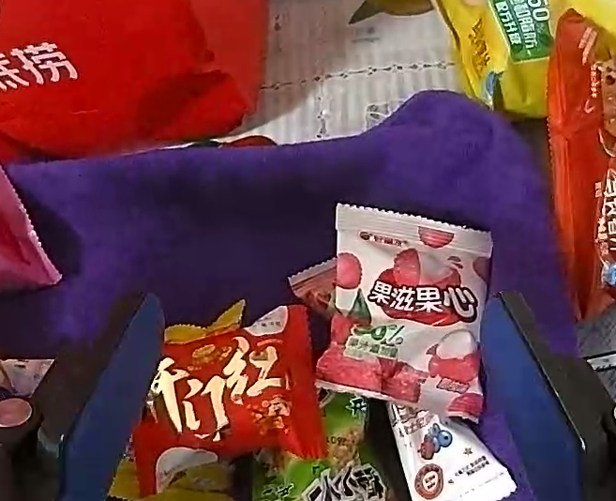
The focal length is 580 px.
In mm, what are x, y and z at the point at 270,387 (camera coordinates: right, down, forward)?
(-12, 45, 185)

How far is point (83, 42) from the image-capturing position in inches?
8.88

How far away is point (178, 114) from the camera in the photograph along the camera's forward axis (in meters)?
0.279

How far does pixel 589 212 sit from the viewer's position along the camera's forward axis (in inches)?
8.07

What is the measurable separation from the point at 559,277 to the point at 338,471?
10.6cm

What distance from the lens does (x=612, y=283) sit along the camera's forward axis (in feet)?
0.676

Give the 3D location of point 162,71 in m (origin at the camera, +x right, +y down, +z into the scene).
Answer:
(-0.067, -0.080, 0.248)

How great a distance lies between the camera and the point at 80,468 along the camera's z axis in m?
0.078

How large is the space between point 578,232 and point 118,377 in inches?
7.09

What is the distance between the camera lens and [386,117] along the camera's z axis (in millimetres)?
294

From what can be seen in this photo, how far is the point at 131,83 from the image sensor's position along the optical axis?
252mm

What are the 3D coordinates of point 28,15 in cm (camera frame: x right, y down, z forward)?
(-11.9, -9.4, 20.7)

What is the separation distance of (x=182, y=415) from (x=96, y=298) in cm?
12.0

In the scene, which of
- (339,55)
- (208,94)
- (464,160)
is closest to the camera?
(464,160)

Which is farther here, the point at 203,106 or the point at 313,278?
the point at 203,106

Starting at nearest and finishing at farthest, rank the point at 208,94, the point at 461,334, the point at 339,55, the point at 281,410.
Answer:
the point at 281,410 < the point at 461,334 < the point at 208,94 < the point at 339,55

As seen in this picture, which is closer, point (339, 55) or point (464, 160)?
point (464, 160)

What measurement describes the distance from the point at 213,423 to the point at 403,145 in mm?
139

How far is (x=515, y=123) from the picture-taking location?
0.256 metres

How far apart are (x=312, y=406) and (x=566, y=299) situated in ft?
0.327

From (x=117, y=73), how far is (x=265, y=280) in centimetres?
11.7

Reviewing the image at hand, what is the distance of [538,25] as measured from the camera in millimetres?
231

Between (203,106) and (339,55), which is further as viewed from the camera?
(339,55)
